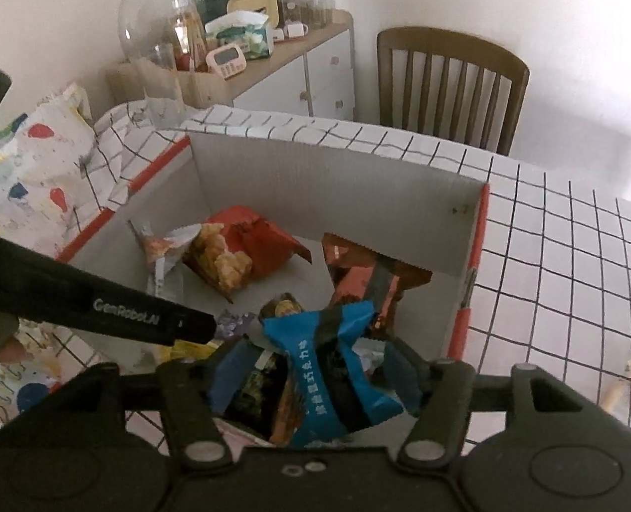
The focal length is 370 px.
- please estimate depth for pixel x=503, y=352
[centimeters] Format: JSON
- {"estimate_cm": 25.6}
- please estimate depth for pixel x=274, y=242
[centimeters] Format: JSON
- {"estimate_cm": 29.5}
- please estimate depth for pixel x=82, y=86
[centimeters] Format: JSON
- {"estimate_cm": 60.9}
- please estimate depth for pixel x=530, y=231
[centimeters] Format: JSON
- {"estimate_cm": 33.8}
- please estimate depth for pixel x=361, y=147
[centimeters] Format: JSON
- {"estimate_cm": 46.1}
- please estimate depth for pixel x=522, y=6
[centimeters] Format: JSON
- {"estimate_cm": 67.0}
